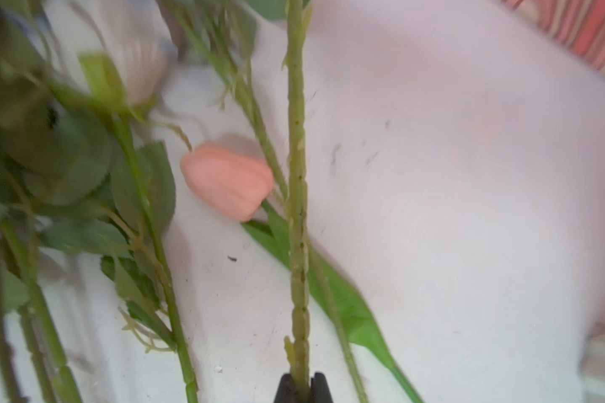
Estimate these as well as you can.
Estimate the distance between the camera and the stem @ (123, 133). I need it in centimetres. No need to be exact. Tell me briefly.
14 cm.
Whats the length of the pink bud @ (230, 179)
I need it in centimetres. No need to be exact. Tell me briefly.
It's 4 cm long.
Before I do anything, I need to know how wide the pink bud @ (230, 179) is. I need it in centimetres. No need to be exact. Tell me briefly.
About 3 cm across.
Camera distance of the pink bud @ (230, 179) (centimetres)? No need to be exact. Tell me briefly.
14 cm or so.
